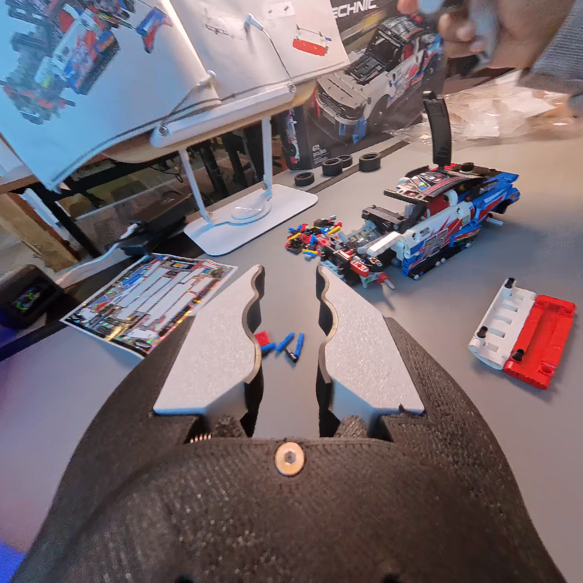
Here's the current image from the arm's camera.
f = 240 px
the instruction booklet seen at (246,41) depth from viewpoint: 31.8 cm
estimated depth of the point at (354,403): 6.6 cm
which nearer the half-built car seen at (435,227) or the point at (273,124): The half-built car seen at (435,227)
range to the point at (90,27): 23.7 cm
